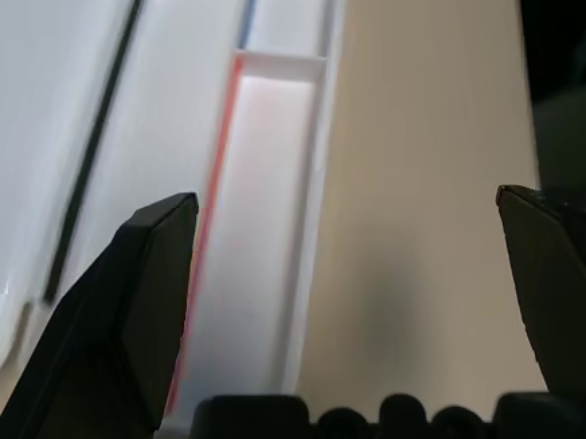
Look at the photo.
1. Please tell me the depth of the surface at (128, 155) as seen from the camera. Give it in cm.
20.4 cm
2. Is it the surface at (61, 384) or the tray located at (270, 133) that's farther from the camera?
the tray located at (270, 133)
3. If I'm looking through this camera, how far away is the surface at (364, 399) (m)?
0.180 m
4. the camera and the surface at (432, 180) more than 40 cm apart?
no
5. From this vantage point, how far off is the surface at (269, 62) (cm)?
21.6 cm
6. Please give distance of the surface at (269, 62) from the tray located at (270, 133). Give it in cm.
3.1 cm
